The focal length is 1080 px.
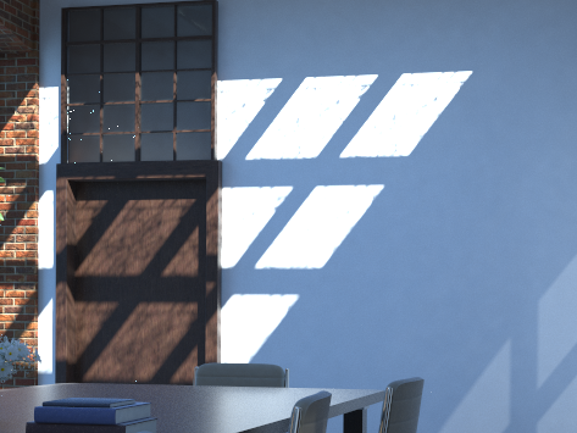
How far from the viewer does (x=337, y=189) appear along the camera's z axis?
851 centimetres

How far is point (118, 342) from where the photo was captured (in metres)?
8.99

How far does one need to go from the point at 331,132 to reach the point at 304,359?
179 centimetres

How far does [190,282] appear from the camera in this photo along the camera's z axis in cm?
885

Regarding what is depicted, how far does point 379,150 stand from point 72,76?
265cm

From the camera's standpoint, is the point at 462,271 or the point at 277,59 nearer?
the point at 462,271

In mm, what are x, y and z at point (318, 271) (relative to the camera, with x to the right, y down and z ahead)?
(240, 430, 8494)

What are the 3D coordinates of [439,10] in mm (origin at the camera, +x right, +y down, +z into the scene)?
(1162, -1566, 8418)

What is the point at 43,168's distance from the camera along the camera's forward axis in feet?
30.4

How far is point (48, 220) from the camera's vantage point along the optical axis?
9.21m

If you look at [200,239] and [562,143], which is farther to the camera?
[200,239]

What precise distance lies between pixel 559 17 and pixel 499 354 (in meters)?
2.56

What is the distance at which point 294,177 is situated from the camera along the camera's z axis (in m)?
8.63

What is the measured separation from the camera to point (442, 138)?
831 centimetres

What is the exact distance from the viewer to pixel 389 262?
27.4 feet

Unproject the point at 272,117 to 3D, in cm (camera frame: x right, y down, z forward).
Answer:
(-12, -77, 872)

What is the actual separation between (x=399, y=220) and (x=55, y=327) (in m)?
2.97

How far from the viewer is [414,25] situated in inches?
333

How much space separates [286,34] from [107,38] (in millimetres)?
1491

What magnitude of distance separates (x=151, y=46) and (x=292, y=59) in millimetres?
1169

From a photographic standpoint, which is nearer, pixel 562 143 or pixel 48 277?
pixel 562 143
